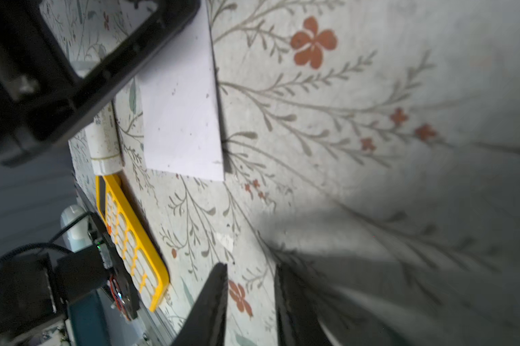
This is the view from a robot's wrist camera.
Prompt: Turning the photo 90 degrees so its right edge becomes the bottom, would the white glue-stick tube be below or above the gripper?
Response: Above.

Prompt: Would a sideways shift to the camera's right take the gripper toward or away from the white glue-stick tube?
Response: Away from.

